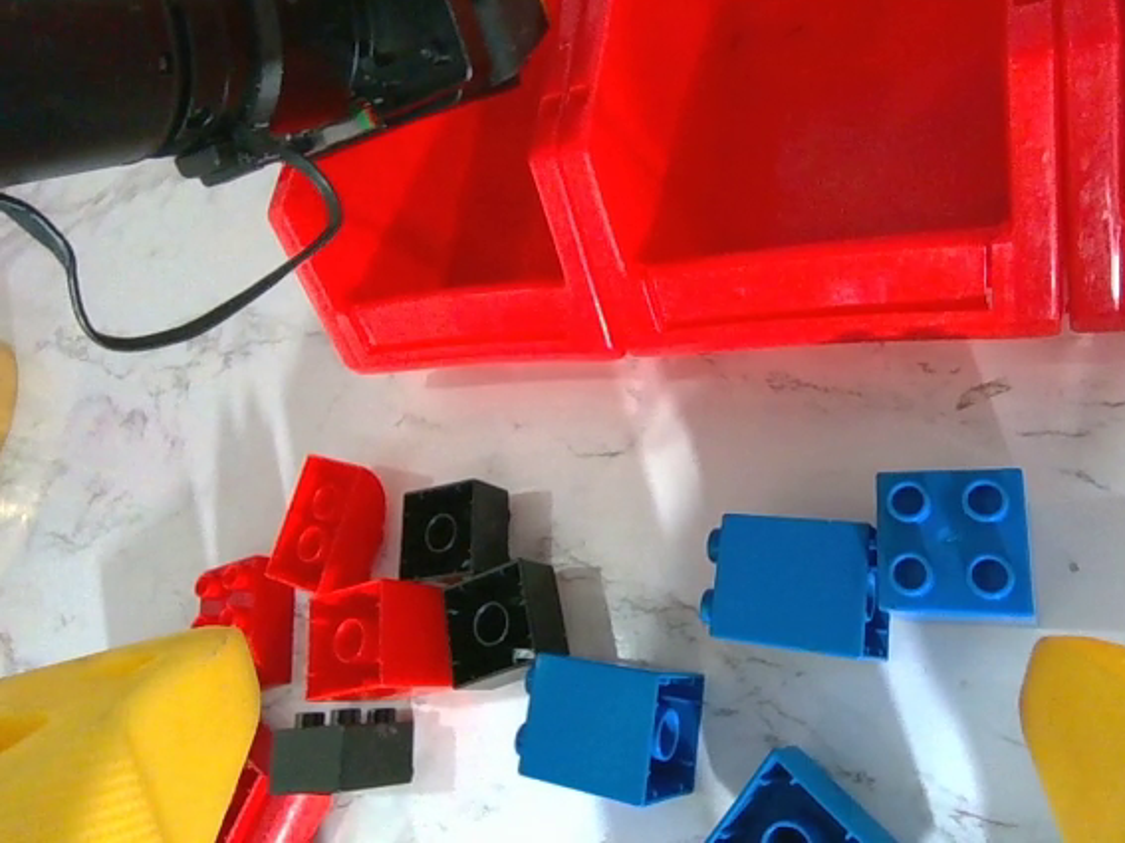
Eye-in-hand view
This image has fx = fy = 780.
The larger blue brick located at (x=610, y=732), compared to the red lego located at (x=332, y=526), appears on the right side in the image.
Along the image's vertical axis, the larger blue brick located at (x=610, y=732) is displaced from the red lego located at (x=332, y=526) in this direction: down.
